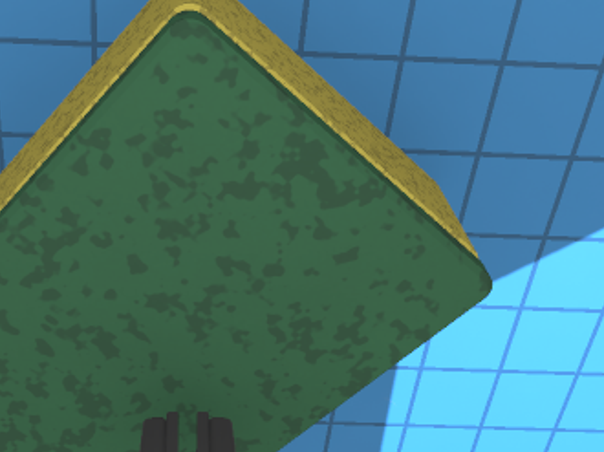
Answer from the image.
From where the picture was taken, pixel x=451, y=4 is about 5.3 inches away.
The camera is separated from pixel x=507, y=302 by 6.7 inches.
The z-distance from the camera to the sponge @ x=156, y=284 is 4.6 inches.
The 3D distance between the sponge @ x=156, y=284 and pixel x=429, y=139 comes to 2.4 inches.
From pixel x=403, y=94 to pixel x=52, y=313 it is 2.9 inches.
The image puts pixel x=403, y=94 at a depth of 5.6 inches.
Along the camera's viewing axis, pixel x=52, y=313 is 4.6 inches out.
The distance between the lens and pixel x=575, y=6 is 5.4 inches.
